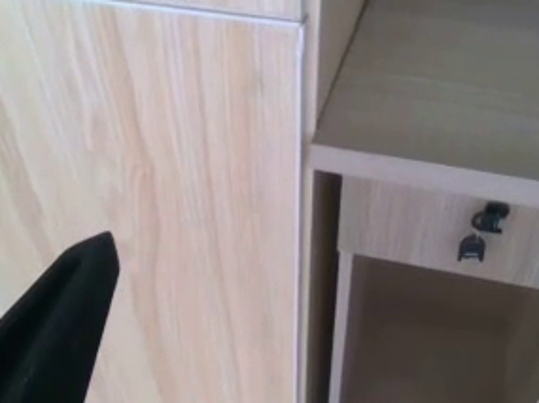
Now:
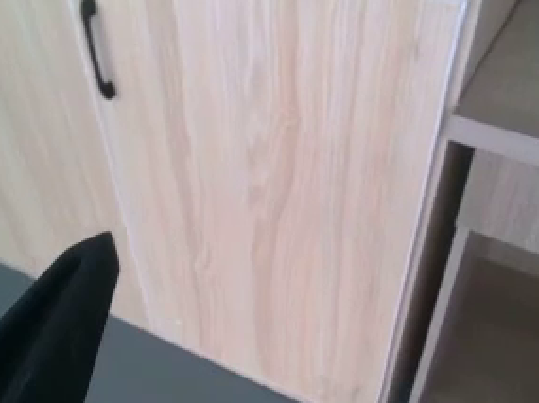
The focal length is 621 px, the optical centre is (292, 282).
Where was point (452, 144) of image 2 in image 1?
[318, 173]
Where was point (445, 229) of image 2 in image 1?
[328, 256]
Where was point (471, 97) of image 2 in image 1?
[329, 121]
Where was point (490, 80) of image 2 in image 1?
[346, 99]
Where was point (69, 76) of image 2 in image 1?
out of view
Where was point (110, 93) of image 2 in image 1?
out of view
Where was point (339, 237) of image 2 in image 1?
[221, 279]
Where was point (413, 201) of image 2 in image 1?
[289, 234]
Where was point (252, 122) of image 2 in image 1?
[103, 174]
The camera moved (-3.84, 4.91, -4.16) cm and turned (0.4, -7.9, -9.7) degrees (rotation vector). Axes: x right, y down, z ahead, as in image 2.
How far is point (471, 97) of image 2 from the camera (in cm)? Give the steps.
Same point in image 1: (329, 121)
Lens distortion: small
Corrected for the turn = (329, 121) rotated by (-0.4, 7.9, 9.7) degrees = (443, 138)
Parallax in y = 138 − 97 = 41 px
Pixels from centre = 138 − 282 = -144 px
Depth = (focal length × move down − pixels from centre × move ahead) ÷ parallax = (621 × 4.91 − (-144) × (-4.16)) ÷ 41 = (3049.11 − 599.04) ÷ 41 = 2450.07 ÷ 41 = 59.8 cm
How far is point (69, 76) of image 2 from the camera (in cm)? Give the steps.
Same point in image 1: out of view, so can't triangulate
Depth ≈ 75.2 cm
